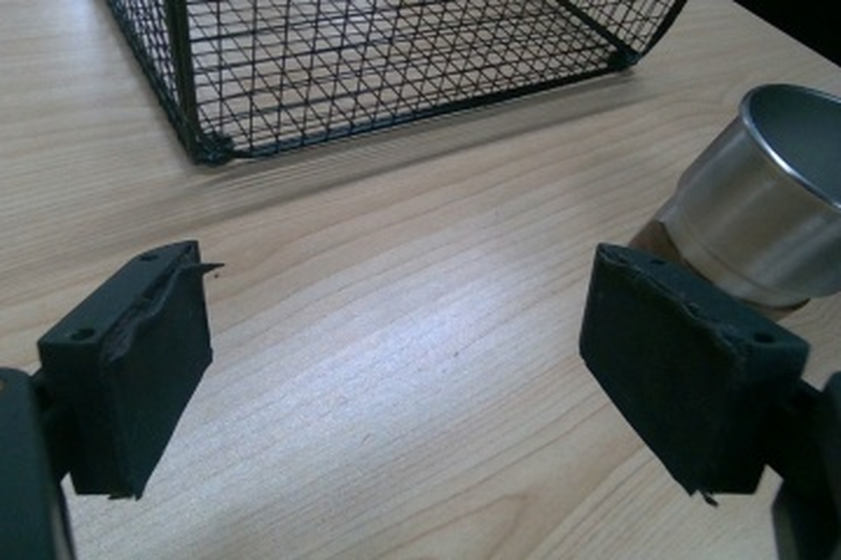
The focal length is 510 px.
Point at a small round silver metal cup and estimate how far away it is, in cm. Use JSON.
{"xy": [758, 215], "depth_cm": 17.6}
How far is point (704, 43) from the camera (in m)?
0.410
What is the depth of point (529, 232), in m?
0.243
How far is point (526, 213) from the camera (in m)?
0.250
